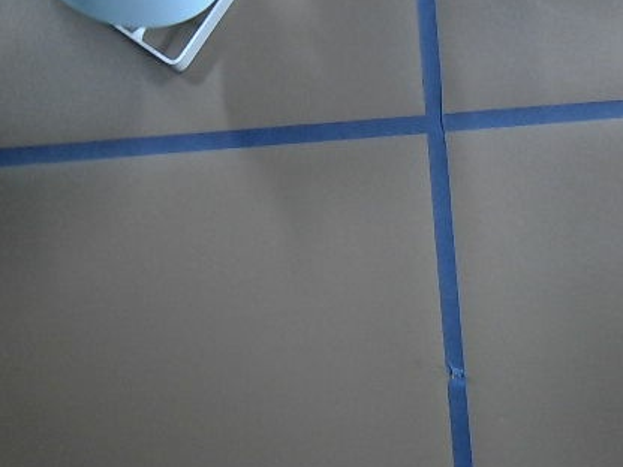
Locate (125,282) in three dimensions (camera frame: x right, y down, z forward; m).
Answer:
(-0.098, 0.026, 0.376)

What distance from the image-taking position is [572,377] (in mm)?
360

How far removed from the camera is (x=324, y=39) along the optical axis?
37.7 centimetres

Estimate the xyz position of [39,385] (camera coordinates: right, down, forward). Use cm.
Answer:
(-14.3, 8.1, 37.6)

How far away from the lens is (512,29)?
1.219ft

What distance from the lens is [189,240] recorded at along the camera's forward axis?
37.6 centimetres

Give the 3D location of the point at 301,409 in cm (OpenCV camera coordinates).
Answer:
(-0.5, 9.3, 36.8)

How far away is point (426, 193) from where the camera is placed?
0.370 meters

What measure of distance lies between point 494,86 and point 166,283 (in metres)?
0.204

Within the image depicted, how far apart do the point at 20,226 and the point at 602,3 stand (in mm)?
333

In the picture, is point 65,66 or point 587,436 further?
point 65,66

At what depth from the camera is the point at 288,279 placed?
0.372 metres

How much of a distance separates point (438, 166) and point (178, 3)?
0.158 metres

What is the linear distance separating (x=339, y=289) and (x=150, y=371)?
0.109 meters

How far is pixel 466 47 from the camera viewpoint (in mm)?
372

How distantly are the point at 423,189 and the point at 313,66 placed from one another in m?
0.088

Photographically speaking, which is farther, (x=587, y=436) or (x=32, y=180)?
(x=32, y=180)

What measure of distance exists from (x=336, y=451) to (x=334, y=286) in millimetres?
87

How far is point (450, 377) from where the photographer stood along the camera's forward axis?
1.194ft

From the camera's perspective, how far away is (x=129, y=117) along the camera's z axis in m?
0.380
